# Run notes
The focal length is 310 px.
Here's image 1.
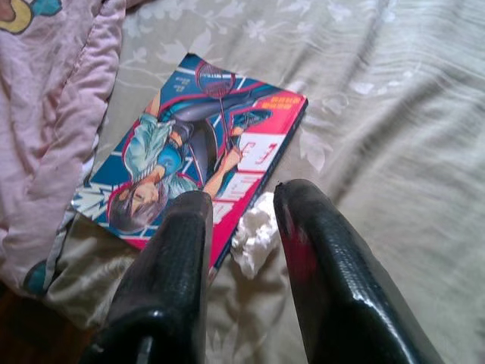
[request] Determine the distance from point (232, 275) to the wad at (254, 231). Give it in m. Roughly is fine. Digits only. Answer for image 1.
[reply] 0.04
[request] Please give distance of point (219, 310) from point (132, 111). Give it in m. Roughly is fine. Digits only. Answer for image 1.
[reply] 0.21
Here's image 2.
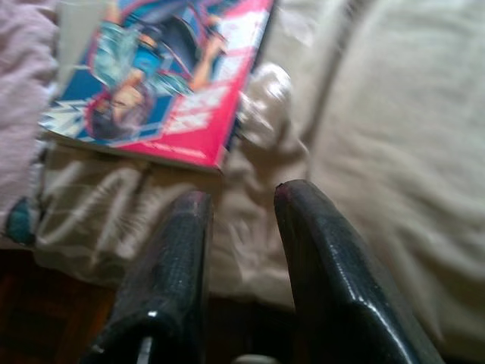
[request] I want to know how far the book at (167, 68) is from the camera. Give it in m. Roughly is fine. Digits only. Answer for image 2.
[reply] 0.23
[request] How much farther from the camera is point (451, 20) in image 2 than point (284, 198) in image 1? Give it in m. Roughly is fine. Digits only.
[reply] 0.15
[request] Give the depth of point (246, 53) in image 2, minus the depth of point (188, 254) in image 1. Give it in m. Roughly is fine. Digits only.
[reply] 0.17
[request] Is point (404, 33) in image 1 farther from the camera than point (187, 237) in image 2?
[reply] yes
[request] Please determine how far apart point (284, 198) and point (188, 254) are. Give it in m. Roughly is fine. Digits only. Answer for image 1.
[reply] 0.04
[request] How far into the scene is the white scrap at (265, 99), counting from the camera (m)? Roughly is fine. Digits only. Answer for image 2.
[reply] 0.20
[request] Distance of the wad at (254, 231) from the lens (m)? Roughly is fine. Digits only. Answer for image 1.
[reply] 0.23
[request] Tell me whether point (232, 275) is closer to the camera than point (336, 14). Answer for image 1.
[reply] yes
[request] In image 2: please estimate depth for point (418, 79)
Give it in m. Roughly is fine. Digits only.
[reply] 0.23
